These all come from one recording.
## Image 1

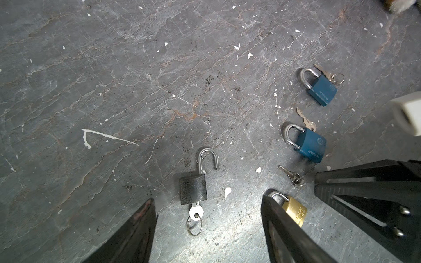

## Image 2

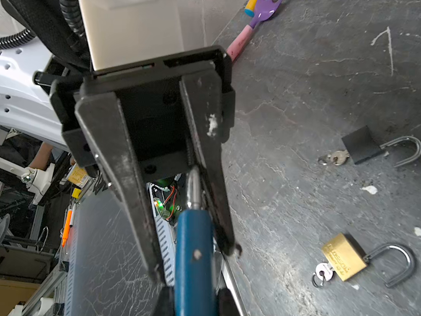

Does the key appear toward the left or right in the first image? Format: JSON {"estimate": "right"}
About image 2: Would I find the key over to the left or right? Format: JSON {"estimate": "right"}
